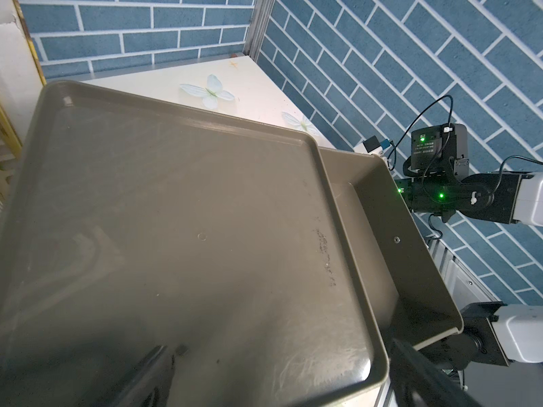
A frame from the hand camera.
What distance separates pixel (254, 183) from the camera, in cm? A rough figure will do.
Maybe 18 centimetres.
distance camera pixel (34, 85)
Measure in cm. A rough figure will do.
Depth: 21 centimetres.
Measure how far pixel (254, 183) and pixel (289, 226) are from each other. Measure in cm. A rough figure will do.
They're about 4 centimetres apart.
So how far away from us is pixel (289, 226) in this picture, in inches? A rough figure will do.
It's 7 inches away.
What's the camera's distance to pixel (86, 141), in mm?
145 millimetres or so.
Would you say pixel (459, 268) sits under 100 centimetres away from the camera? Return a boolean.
True
